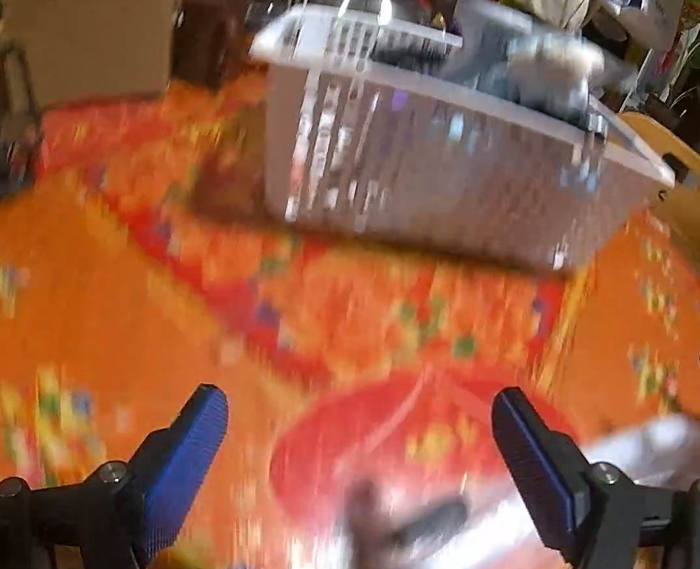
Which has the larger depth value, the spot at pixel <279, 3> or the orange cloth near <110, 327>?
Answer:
the spot at pixel <279, 3>
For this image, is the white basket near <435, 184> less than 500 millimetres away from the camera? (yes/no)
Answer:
yes
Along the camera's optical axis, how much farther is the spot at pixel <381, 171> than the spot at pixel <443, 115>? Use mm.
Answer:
36 millimetres
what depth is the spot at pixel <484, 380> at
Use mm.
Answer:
224 millimetres
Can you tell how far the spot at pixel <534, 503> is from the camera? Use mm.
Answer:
78 millimetres
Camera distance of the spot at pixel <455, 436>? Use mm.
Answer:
196 millimetres
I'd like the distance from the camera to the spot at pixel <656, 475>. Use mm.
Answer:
184 millimetres
